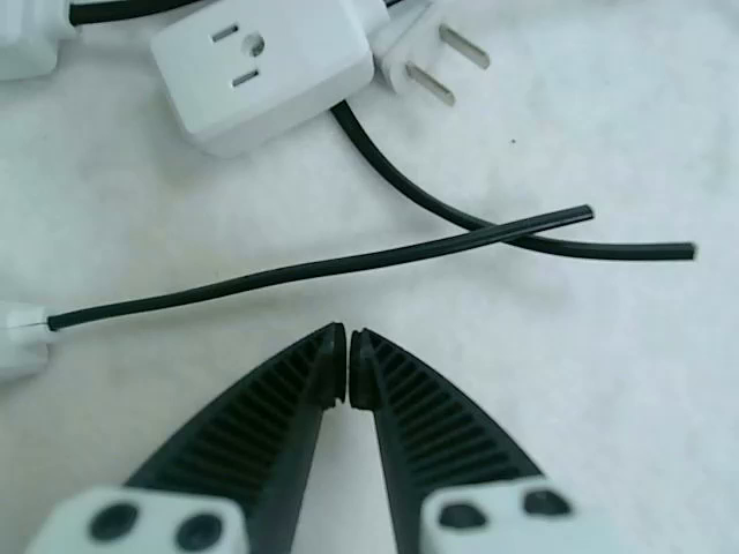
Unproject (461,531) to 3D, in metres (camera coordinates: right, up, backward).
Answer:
(0.011, -0.035, -0.072)

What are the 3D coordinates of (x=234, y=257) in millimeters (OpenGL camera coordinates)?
(-40, 5, -141)

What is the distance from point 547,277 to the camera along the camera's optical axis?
139 mm

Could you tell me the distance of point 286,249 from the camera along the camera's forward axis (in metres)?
0.141

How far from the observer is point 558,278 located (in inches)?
5.47

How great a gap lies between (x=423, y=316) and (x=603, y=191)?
5.9 centimetres

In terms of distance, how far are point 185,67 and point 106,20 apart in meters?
0.036

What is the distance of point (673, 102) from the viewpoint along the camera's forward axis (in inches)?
5.62

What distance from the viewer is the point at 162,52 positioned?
0.129m

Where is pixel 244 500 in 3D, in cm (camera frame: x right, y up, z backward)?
(-2.1, -3.4, -7.9)

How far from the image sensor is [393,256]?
0.131 metres

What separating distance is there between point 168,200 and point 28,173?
0.040 metres

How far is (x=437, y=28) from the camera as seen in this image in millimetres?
144

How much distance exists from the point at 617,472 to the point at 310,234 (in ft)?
0.332

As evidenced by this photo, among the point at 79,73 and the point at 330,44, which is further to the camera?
the point at 79,73

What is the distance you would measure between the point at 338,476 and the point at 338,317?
4.1cm

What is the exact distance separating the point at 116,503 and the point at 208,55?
10.1 cm

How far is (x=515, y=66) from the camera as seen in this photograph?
14.4cm

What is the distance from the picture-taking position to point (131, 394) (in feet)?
0.453
